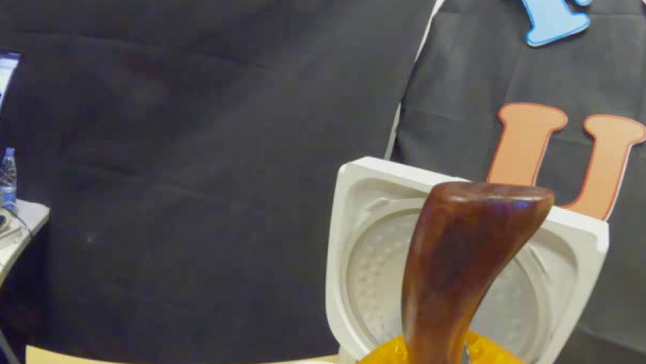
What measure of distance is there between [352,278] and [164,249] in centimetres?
67.0

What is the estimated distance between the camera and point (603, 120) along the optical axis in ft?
1.493

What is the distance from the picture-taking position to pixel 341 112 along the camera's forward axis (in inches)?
34.76

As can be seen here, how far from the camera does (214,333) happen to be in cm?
85.2

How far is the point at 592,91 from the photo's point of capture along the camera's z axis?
0.480m

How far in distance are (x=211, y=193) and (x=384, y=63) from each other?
0.597 meters

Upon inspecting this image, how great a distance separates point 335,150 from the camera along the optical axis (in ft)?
2.916

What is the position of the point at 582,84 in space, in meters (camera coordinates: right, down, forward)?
(0.480, -0.229, 0.496)

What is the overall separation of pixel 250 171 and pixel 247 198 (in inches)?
2.95

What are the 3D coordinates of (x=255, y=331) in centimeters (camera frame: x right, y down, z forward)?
(-22.5, 47.2, 89.8)

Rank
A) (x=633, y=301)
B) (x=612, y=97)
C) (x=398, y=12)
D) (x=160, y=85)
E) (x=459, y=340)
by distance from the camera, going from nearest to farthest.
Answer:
1. (x=459, y=340)
2. (x=633, y=301)
3. (x=612, y=97)
4. (x=160, y=85)
5. (x=398, y=12)

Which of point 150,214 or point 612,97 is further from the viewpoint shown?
point 150,214

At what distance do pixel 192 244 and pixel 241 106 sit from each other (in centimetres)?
39.8

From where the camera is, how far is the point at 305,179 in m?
0.897

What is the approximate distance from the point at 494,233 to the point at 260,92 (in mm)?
842

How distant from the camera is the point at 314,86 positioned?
0.871 metres

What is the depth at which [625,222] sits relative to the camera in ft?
1.289

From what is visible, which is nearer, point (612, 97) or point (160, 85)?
point (612, 97)

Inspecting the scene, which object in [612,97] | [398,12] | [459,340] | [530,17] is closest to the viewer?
[459,340]

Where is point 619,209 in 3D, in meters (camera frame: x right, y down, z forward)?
(0.481, 0.048, 0.406)

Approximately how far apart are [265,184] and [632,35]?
94.1cm

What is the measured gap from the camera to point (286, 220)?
903 millimetres
